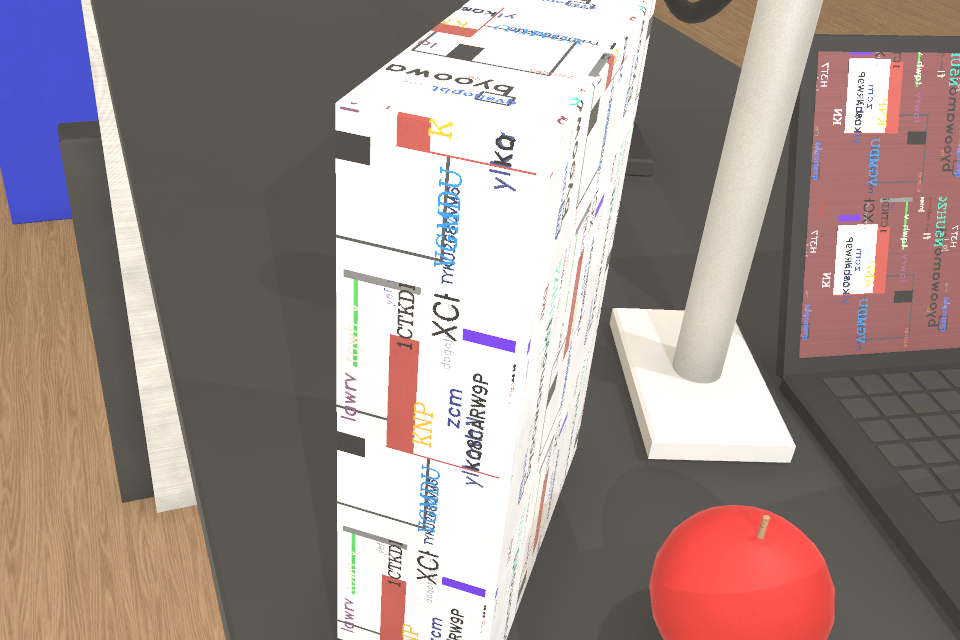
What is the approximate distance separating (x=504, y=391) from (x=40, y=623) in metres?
1.362

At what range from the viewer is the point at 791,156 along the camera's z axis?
52.3 centimetres

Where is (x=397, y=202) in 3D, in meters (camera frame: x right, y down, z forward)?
(-0.022, -0.032, 0.259)

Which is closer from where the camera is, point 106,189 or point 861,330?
point 861,330

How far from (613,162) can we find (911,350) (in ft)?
0.960

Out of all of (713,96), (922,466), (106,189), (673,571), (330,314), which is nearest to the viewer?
(673,571)

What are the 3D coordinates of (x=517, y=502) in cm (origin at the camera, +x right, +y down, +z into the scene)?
(1.3, 6.2, 32.6)

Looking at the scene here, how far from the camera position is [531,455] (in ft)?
1.089

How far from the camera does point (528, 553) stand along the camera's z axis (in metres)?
0.395

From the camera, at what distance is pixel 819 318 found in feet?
1.774

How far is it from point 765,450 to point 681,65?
636 millimetres

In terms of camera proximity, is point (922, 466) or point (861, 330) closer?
point (922, 466)

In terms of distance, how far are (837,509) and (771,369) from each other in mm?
115

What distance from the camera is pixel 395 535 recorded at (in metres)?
0.327

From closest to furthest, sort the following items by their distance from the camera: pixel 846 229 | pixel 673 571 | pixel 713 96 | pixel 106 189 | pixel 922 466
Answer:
1. pixel 673 571
2. pixel 922 466
3. pixel 846 229
4. pixel 713 96
5. pixel 106 189

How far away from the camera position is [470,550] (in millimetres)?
320

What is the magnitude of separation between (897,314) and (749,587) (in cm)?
26.7

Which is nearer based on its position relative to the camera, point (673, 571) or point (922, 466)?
point (673, 571)

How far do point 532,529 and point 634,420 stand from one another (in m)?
0.147

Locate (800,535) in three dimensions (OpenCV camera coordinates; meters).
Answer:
(0.123, 0.083, 0.370)

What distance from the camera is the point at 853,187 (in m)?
0.529

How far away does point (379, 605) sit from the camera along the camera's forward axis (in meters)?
0.349

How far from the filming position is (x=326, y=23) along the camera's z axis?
1048mm
